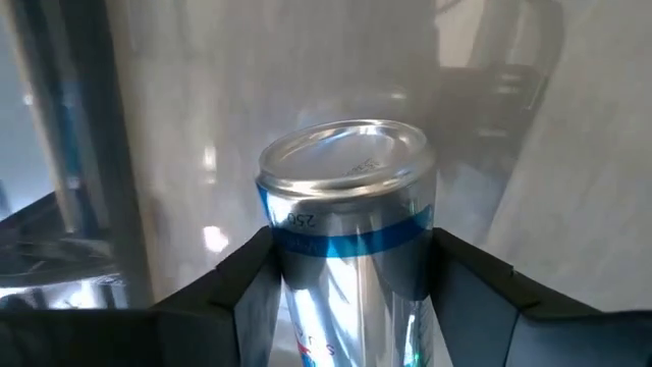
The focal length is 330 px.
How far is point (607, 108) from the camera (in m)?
0.102
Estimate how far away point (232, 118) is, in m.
0.123
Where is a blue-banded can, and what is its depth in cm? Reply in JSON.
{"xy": [346, 218], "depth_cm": 7.3}
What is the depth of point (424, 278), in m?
0.091
